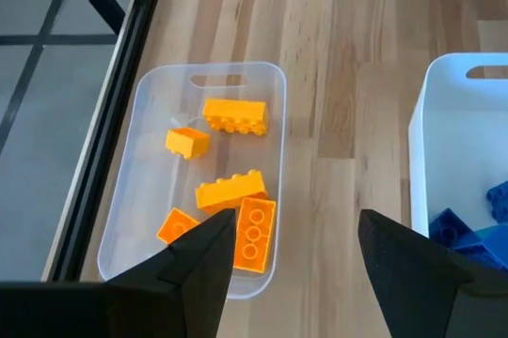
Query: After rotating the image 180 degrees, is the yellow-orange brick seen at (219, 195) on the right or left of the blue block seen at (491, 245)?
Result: right
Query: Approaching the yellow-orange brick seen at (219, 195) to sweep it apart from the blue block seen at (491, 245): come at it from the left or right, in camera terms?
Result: right
